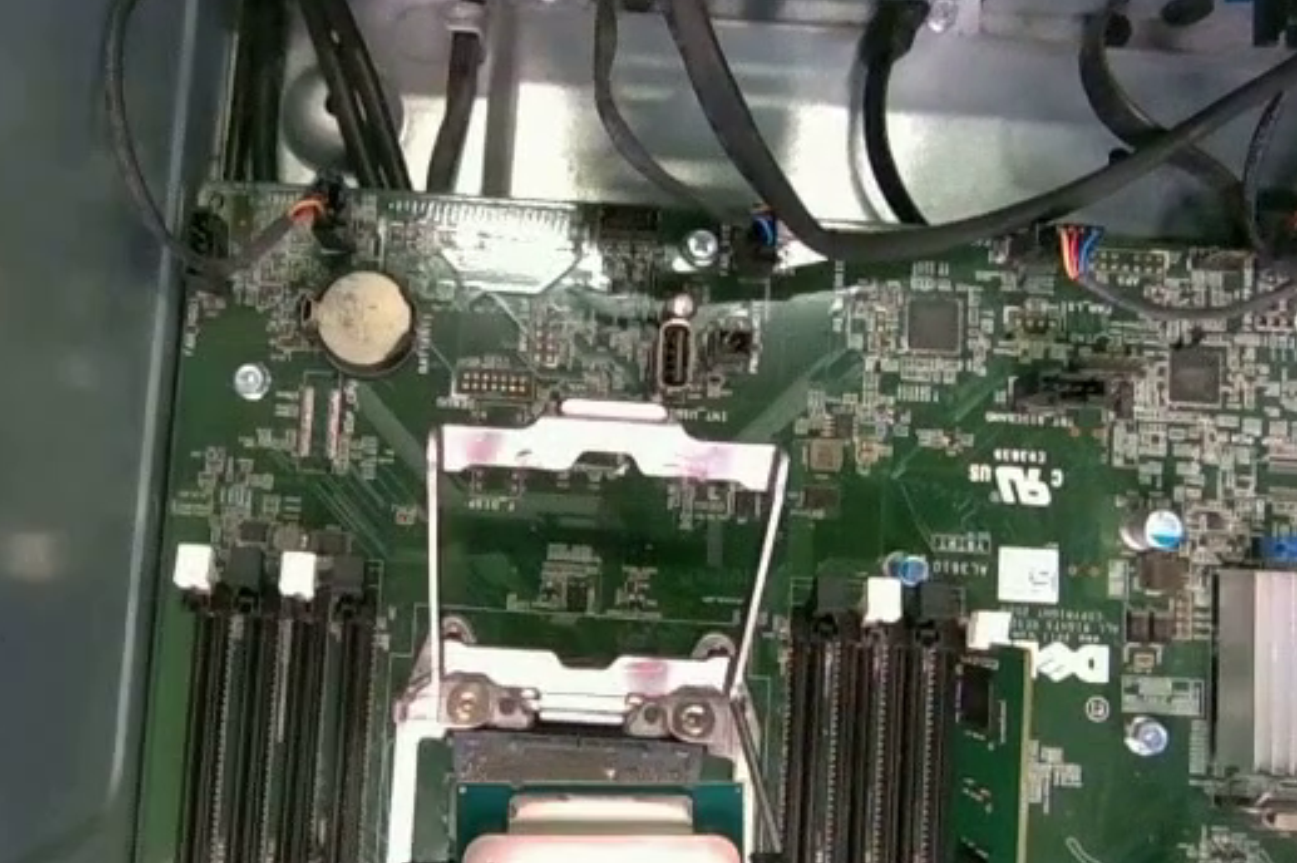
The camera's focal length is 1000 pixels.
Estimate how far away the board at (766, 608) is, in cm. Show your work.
True size: about 22.4 cm
Endpoints: (161, 600), (1214, 614)
Size in the image = sqrt((1214 - 161)^2 + (614 - 600)^2) = 1053 px
Depth = focal length * true size / size in the image = 1000 * 22.4 / 1053 = 21.3 cm
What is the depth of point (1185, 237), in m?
0.232
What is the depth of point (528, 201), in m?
0.217
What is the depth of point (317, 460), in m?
0.212
